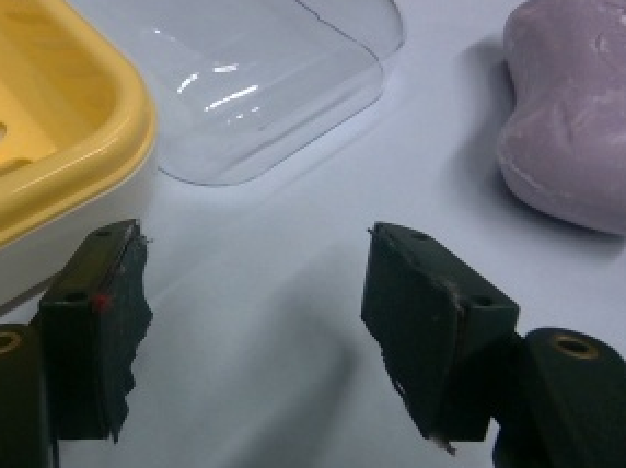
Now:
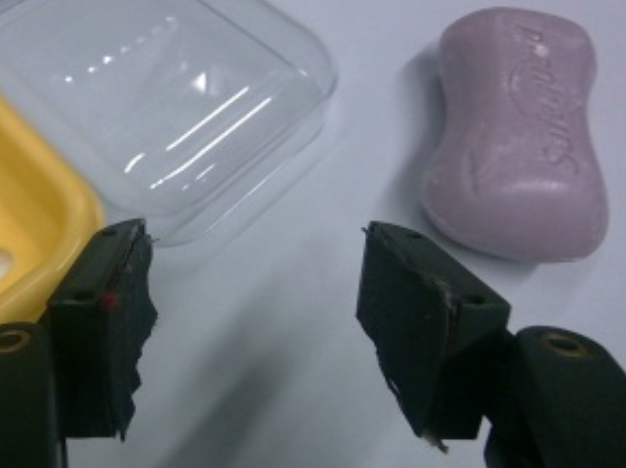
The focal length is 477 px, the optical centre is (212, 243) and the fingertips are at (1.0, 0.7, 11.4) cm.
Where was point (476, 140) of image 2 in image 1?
[566, 92]
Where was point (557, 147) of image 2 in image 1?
out of view
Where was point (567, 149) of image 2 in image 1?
out of view
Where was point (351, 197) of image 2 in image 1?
[413, 161]
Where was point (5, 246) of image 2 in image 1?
[27, 155]
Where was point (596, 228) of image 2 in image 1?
out of view
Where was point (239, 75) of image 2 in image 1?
[297, 32]
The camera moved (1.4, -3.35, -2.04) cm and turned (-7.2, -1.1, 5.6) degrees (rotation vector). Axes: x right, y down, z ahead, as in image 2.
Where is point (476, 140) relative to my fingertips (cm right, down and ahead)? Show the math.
Match in image 1: (566, 92)
Lens distortion: small
With the camera's turn undone = (566, 92) rotated by (7.2, 1.1, -5.6) degrees = (580, -17)
Shift in y = -17 - 140 = -157 px
Pixels from centre = -17 - 243 = -260 px
Depth = (focal length * move down - pixels from centre * move ahead) / shift = (477 * (-3.35) - (-260) * (-2.04)) / (-157) = (-1597.95 - 530.4) / (-157) = -2128.35 / (-157) = 13.6 cm
Right of the camera = (x - centre x) * depth / focal length = (476 - 212) * 13.6 / 477 = 7.5 cm
Down from the camera = (y - centre y) * depth / focal length = (140 - 243) * 13.6 / 477 = -2.9 cm
Offset = (right, down, depth) - fingertips = (7.5, -2.9, 13.6) - (1.0, 0.7, 11.4) = (6.5, -3.6, 2.2) cm
If I closed now, would that point be between the fingertips? no
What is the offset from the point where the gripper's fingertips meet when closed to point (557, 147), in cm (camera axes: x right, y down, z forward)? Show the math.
Match in image 1: out of view, so can't triangulate
Depth: about 13.0 cm
Right of the camera = (x - centre x) * depth / focal length = (557 - 212) * 13.0 / 477 = 9.4 cm
Down from the camera = (y - centre y) * depth / focal length = (147 - 243) * 13.0 / 477 = -2.6 cm
Offset = (right, down, depth) - fingertips = (9.4, -2.6, 13.0) - (1.0, 0.7, 11.4) = (8.4, -3.3, 1.6) cm
If I closed now, would that point be between the fingertips? no
